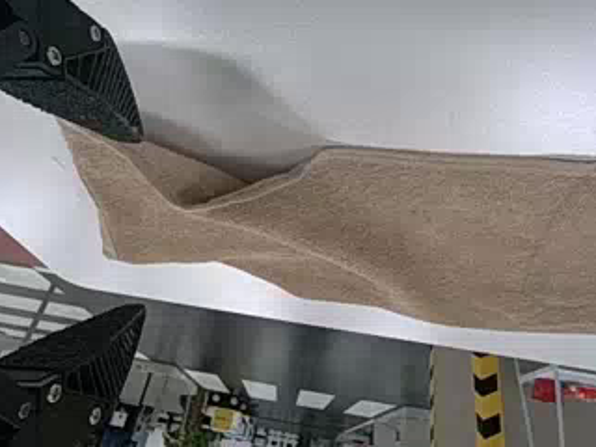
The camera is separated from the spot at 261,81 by 8.9 inches.
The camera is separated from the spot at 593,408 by 78.5 inches.
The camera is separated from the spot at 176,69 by 9.0 inches.
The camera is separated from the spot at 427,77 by 8.1 inches.
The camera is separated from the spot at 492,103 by 8.4 inches.
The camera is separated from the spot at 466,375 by 88.4 inches.
